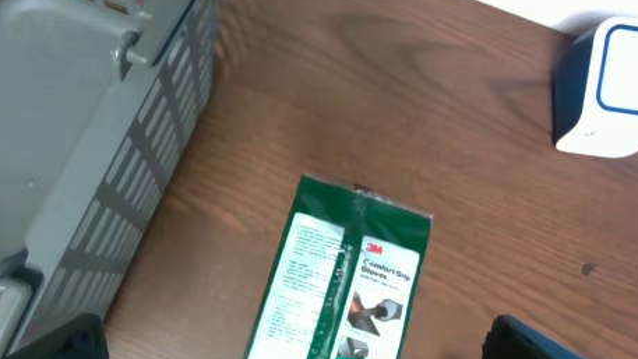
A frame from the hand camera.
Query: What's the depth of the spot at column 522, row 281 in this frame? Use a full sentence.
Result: The distance from the camera to the spot at column 522, row 281 is 467 mm.
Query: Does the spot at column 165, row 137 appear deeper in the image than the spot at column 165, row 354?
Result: No
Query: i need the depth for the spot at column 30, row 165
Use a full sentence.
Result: From where the picture was taken, the spot at column 30, row 165 is about 402 mm away.
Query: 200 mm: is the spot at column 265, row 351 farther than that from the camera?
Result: Yes
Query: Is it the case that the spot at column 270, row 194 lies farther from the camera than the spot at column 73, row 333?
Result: Yes
